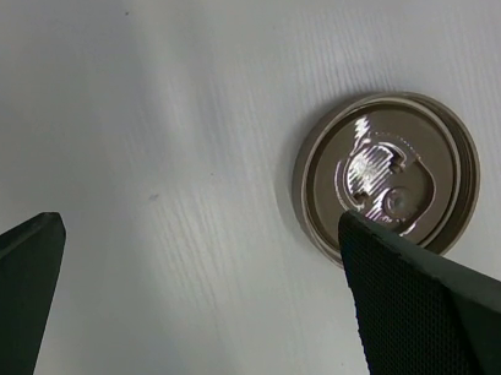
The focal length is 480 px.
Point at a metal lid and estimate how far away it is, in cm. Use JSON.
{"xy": [392, 158], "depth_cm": 29.7}
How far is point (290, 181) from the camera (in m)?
0.30
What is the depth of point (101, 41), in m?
0.27
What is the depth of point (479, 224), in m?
0.32
